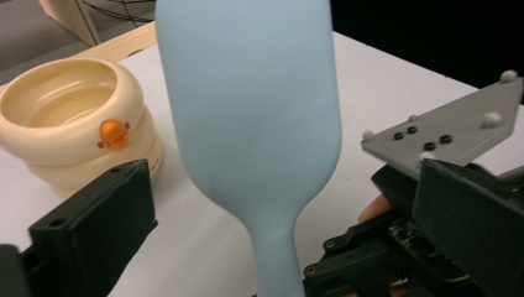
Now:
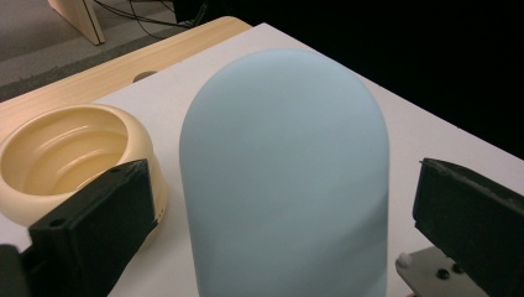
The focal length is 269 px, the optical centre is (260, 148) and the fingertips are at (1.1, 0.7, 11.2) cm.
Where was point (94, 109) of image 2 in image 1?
[88, 62]
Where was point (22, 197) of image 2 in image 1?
[25, 131]
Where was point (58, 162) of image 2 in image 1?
[58, 118]
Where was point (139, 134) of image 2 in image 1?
[128, 82]
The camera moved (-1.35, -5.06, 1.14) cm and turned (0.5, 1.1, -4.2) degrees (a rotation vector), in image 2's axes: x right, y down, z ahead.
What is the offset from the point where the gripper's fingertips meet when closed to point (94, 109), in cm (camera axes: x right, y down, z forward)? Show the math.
Match in image 1: (88, 62)
Lens distortion: small
Without the rotation = (88, 62) rotated by (-0.5, -1.1, 4.2) degrees = (88, 51)
Parallax in y = 51 - 109 = -58 px
Pixels from centre = 51 - 148 = -97 px
Depth = (focal length * move down - pixels from centre * move ahead) / parallax = (269 * (-5.06) - (-97) * 1.14) / (-58) = (-1361.14 - (-110.58)) / (-58) = -1250.56 / (-58) = 21.6 cm
Right of the camera ~ -13.5 cm
Down from the camera ~ -3.1 cm
From the fingertips = (right, down, depth) - fingertips = (-13.5, -3.1, 21.6) - (1.1, 0.7, 11.2) = (-14.6, -3.8, 10.4) cm
Would the fingertips close on that exact spot? no
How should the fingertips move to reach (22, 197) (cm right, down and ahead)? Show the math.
Match in image 1: (25, 131)
Lens distortion: small
Without the rotation = (25, 131) rotated by (-0.5, -1.1, 4.2) degrees = (18, 115)
Parallax in y = 115 - 197 = -82 px
Pixels from centre = 115 - 148 = -33 px
Depth = (focal length * move down - pixels from centre * move ahead) / parallax = (269 * (-5.06) - (-33) * 1.14) / (-82) = (-1361.14 - (-37.62)) / (-82) = -1323.52 / (-82) = 16.1 cm
Right of the camera ~ -14.4 cm
Down from the camera ~ 3.0 cm
From the fingertips = (right, down, depth) - fingertips = (-14.4, 3.0, 16.1) - (1.1, 0.7, 11.2) = (-15.5, 2.3, 4.9) cm
Would the fingertips close on that exact spot? no
